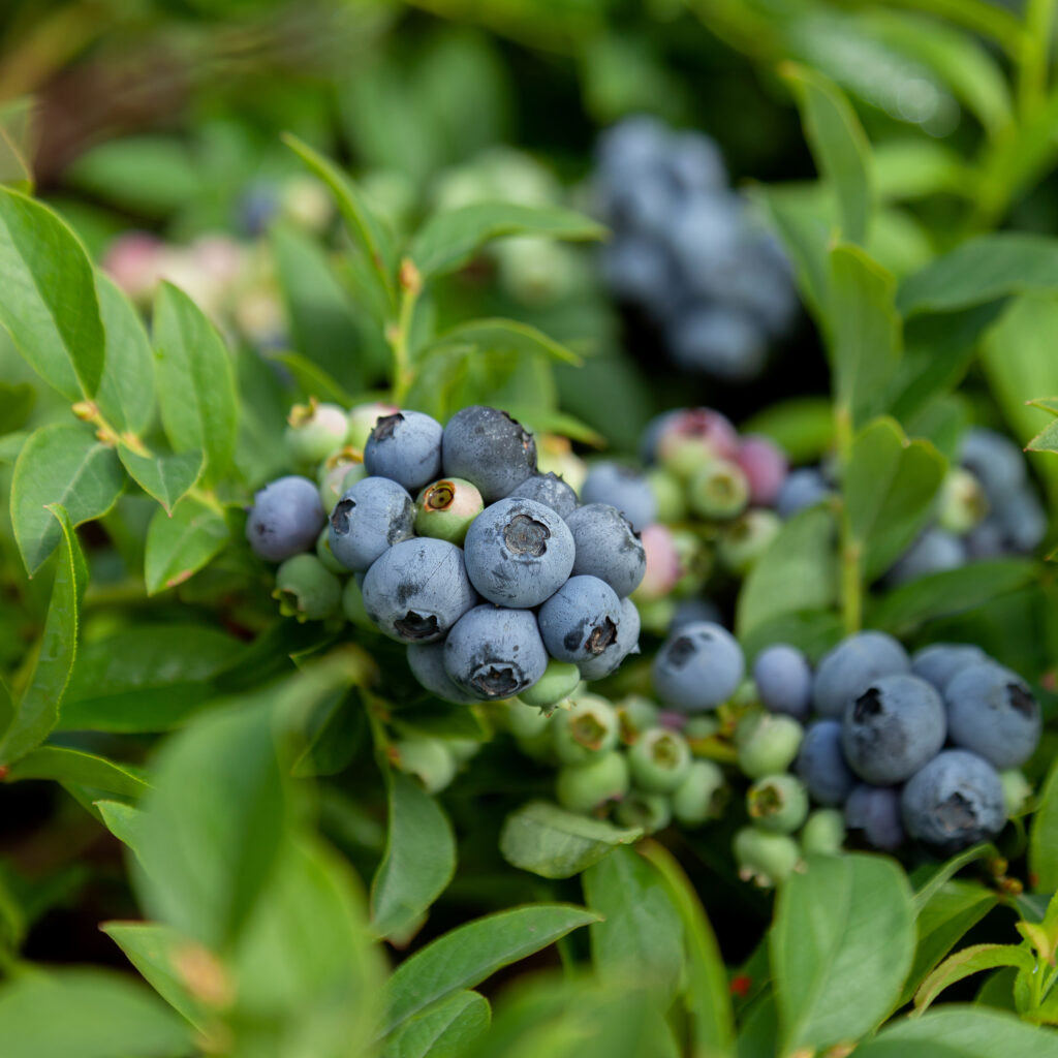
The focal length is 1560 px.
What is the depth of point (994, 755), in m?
0.242
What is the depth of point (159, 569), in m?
0.228
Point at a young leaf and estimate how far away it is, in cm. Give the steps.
Location: (475, 955)
Edge pixels: (386, 999), (581, 908)
Apparent size = √((581 - 386)² + (999 - 908)²) = 215 px
Physical size ≈ 2.8 cm
Depth = focal length · physical size / apparent size = 1560 · 2.8 / 215 = 20.3 cm
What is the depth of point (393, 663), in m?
0.239
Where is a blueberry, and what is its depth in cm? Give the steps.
Location: (417, 589)
Edge pixels: (370, 618), (463, 563)
Apparent size = √((463 - 370)² + (618 - 563)²) = 108 px
Physical size ≈ 1.4 cm
Depth = focal length · physical size / apparent size = 1560 · 1.4 / 108 = 20.2 cm
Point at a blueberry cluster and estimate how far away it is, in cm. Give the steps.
Location: (453, 550)
Edge pixels: (284, 477), (636, 640)
Apparent size = √((636 - 284)² + (640 - 477)²) = 388 px
Physical size ≈ 5.3 cm
Depth = focal length · physical size / apparent size = 1560 · 5.3 / 388 = 21.3 cm
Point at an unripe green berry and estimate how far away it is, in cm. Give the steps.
Location: (592, 783)
Edge pixels: (557, 797), (627, 768)
Apparent size = √((627 - 557)² + (797 - 768)²) = 76 px
Physical size ≈ 1.2 cm
Depth = focal length · physical size / apparent size = 1560 · 1.2 / 76 = 24.6 cm
